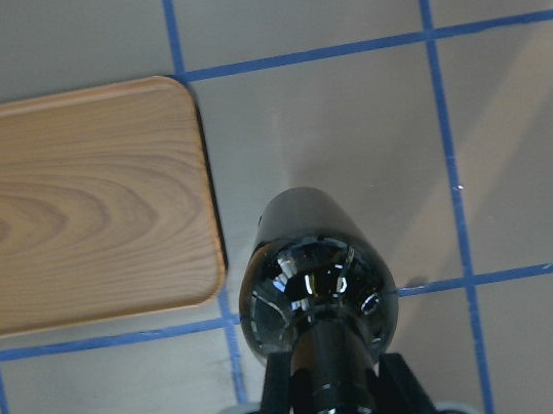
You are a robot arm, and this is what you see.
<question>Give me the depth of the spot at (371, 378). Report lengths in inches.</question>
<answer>Its depth is about 5.8 inches.</answer>
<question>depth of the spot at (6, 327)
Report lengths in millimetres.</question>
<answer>Looks like 488 millimetres.</answer>
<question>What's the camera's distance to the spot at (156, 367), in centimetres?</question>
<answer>The depth is 48.3 centimetres.</answer>
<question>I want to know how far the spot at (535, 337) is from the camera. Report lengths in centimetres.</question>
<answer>45.5 centimetres, roughly.</answer>
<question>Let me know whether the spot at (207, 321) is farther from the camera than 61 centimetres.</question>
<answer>Nope</answer>
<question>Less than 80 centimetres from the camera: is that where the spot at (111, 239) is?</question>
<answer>Yep</answer>
